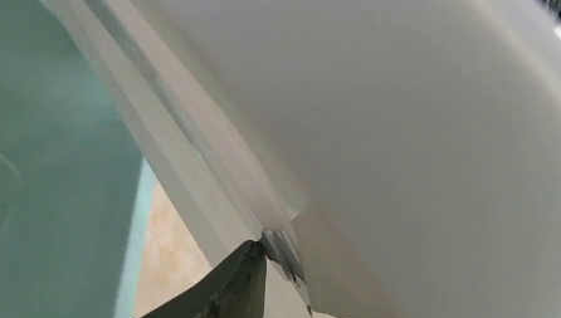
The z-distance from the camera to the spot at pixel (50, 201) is 0.298 meters.
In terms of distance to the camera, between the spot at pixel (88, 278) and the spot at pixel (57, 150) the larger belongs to the spot at pixel (57, 150).
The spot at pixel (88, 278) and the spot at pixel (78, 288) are 0.006 meters apart.
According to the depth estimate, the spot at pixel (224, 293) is 0.096 meters from the camera.
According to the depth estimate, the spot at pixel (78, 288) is 0.263 meters from the camera.
